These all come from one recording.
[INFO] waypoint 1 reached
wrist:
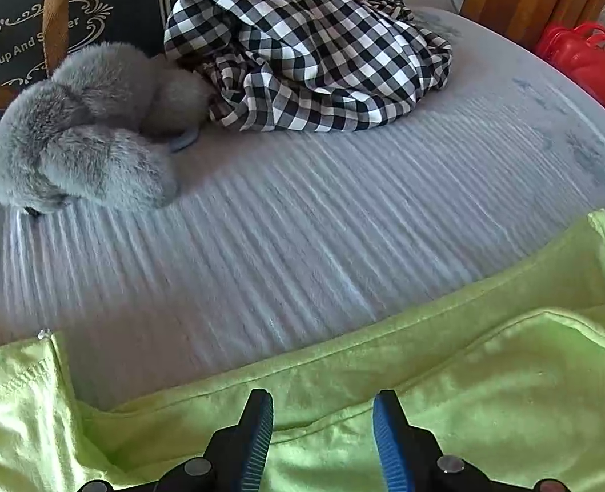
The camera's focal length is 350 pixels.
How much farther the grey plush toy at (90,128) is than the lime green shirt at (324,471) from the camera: 4.5 centimeters.
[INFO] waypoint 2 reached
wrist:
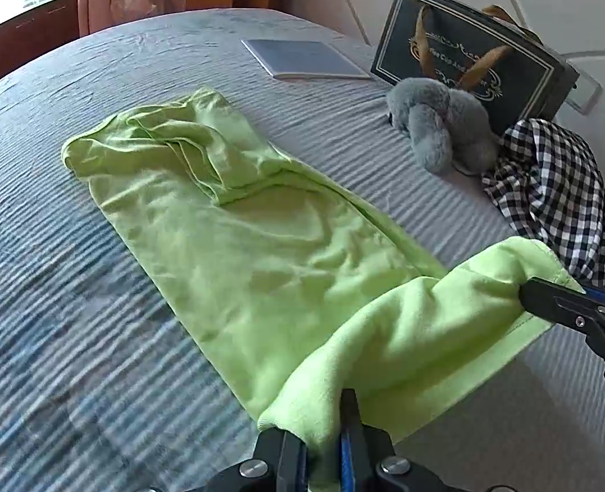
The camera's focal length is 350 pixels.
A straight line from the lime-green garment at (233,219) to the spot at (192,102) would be 19.5 centimeters long.
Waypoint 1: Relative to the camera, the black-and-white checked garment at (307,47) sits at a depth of 22.0 centimeters.
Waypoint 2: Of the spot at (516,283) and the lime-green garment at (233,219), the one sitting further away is the lime-green garment at (233,219).
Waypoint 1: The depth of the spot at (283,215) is 19.7 centimeters.
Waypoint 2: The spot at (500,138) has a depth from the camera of 39.9 centimeters.
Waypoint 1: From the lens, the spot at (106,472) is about 10.3 centimeters away.
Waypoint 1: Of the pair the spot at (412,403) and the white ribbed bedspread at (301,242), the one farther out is the white ribbed bedspread at (301,242).
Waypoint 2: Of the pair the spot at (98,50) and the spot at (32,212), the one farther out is the spot at (98,50).
